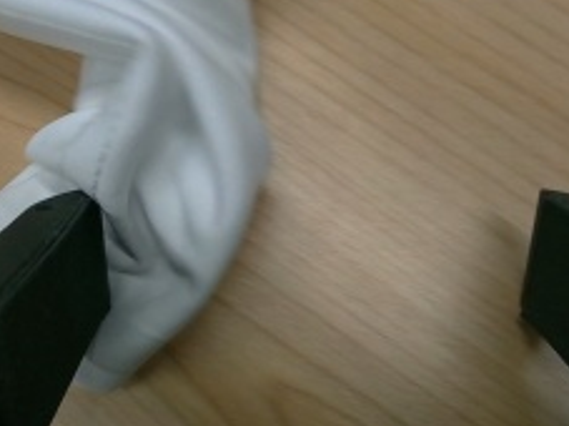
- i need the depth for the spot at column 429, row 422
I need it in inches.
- ~4.0 in
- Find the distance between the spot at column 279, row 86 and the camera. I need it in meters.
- ~0.116 m
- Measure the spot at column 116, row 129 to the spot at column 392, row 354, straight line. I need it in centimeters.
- ~6.4 cm
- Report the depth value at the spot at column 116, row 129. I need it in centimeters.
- ~8.9 cm
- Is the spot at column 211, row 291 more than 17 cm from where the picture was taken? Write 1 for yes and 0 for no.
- 0
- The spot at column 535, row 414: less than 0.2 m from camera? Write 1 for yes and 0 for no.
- 1
